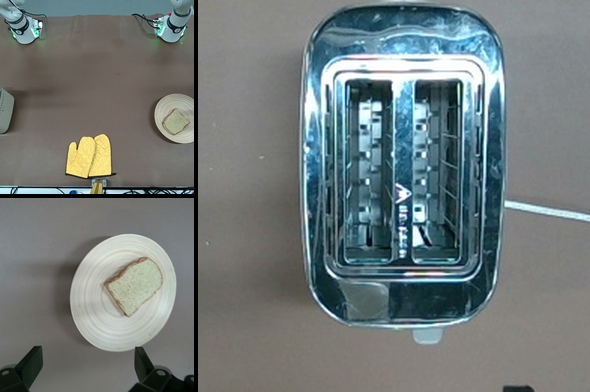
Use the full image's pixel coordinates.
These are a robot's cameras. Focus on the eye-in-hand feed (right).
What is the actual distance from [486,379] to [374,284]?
27.7cm

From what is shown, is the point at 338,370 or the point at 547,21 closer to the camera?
the point at 547,21

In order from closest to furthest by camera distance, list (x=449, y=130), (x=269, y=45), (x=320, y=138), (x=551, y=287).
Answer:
(x=320, y=138)
(x=449, y=130)
(x=269, y=45)
(x=551, y=287)

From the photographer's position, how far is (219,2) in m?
0.585

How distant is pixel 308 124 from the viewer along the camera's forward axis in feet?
1.399

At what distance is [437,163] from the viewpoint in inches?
19.68

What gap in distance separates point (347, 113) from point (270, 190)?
0.200 metres

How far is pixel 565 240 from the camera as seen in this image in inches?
25.06

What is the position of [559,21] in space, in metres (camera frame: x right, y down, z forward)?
(0.170, -0.180, 0.604)

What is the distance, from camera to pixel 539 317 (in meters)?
0.648

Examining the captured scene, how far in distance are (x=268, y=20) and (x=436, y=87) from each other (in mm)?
228

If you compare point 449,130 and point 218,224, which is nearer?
point 449,130

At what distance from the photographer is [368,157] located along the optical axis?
0.472m

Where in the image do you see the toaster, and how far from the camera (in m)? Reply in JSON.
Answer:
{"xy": [399, 167], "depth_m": 0.437}

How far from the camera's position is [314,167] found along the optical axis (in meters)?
0.432

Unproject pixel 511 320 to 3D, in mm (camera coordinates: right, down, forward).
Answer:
(128, 137, 647)

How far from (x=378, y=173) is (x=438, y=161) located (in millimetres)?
56

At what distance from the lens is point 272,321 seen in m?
0.634
